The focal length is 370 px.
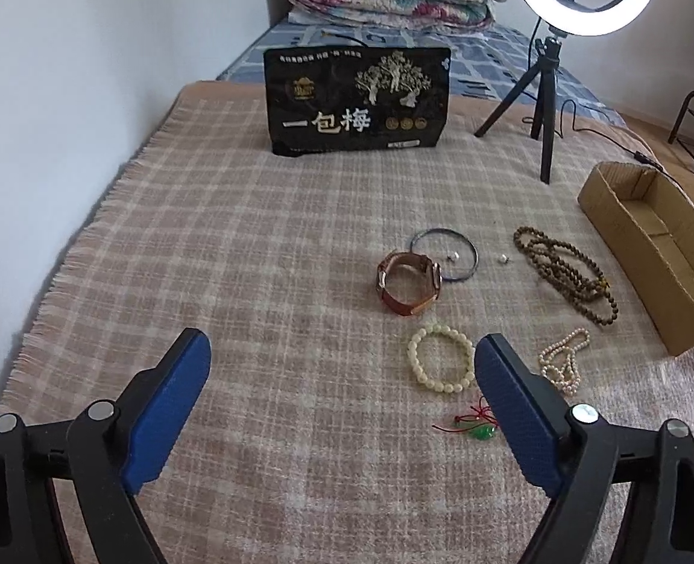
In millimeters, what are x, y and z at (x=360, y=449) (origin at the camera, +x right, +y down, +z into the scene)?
(10, 119, 247)

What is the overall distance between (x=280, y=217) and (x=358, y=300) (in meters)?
0.13

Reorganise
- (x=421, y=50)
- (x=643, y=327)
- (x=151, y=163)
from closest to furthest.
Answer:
(x=643, y=327), (x=421, y=50), (x=151, y=163)

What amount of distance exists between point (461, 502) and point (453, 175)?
374 millimetres

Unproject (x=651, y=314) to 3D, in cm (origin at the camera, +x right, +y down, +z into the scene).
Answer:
(33.5, 4.9, 30.9)

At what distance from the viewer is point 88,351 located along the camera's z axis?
0.27m

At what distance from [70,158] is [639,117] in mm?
2516

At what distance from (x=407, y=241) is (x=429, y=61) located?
0.23 m

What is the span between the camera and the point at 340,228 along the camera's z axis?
0.38 meters

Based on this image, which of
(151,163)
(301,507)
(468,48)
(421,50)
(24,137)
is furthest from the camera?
(468,48)

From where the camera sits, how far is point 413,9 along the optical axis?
0.94 m

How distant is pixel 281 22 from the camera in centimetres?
101.0

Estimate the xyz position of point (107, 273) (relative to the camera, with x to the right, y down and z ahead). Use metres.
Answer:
(-0.239, -0.002, 0.319)

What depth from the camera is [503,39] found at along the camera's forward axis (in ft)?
3.61

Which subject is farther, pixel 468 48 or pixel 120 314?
pixel 468 48

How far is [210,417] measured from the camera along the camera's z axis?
0.823 feet

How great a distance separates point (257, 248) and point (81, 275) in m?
0.19

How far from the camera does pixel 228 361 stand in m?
0.28

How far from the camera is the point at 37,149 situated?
0.872 ft

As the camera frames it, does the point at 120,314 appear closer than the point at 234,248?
Yes

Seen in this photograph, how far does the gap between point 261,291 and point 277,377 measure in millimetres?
84

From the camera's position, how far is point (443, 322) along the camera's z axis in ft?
1.03

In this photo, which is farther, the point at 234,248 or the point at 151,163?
the point at 151,163
